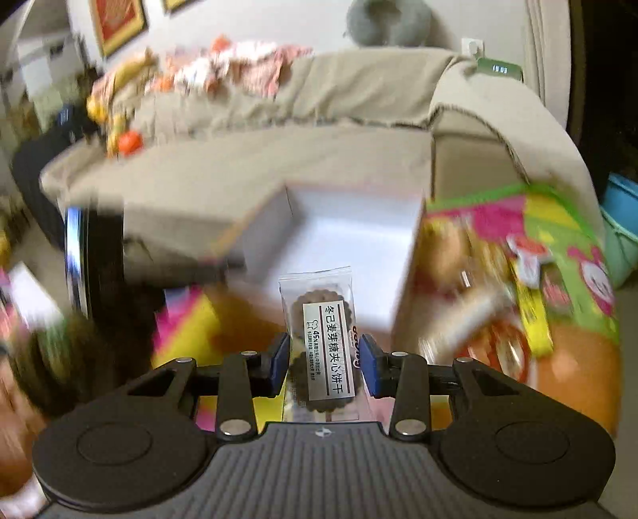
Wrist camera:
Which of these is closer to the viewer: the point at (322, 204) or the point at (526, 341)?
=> The point at (526, 341) is nearer.
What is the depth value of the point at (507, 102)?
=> Somewhere near 44.3 cm.
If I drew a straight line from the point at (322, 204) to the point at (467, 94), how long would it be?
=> 38.0 cm
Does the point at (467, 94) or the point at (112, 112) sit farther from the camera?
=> I'd go with the point at (112, 112).
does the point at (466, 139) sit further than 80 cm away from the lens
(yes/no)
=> no
